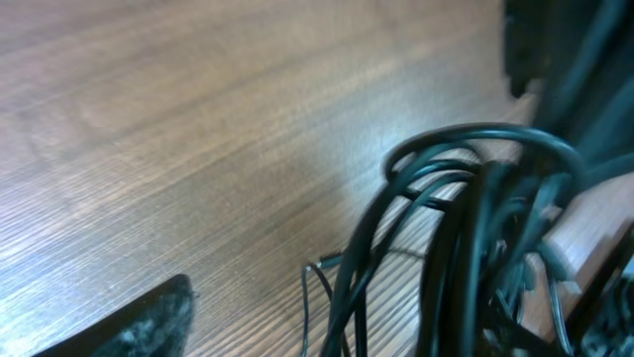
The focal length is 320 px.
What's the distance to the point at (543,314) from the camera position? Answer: 35.5 centimetres
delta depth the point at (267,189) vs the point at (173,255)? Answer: 3.8 centimetres
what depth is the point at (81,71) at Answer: 25.9 centimetres
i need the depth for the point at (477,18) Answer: 44.4 centimetres
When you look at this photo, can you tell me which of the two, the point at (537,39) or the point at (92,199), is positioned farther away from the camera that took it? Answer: the point at (92,199)
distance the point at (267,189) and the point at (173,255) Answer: 9.2 centimetres
